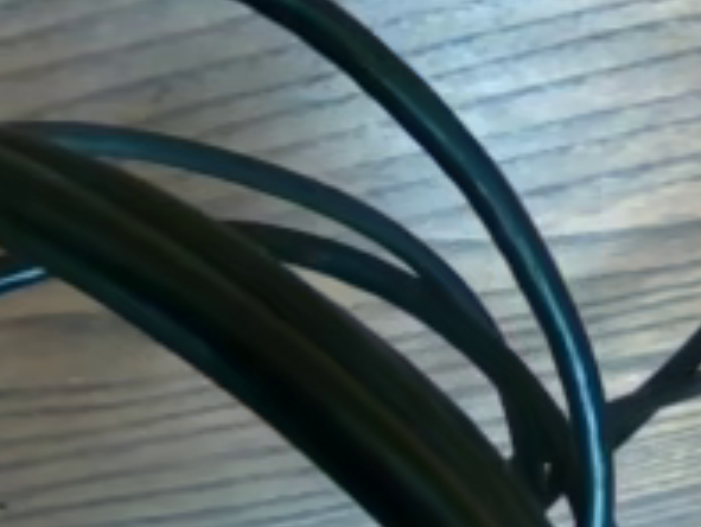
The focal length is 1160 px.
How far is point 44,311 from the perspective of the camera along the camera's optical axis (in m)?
0.257

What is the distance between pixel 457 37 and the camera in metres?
0.253

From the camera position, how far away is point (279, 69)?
252 millimetres

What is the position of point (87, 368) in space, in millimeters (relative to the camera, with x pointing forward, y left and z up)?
(259, 53, -22)

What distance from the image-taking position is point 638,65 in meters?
0.255

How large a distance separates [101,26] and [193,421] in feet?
0.277

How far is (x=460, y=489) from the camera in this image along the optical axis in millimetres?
82

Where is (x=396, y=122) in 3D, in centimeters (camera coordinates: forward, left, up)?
(25.5, -1.1, 3.0)

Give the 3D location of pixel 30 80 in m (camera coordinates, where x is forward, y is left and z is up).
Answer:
(0.251, 0.062, 0.037)

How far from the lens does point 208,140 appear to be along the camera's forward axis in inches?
9.96

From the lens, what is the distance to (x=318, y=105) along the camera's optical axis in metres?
0.253

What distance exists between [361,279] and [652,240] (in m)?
0.069

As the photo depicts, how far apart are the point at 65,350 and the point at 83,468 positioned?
2.6 centimetres

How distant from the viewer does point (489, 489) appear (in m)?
0.083

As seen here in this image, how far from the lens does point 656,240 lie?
0.856 ft
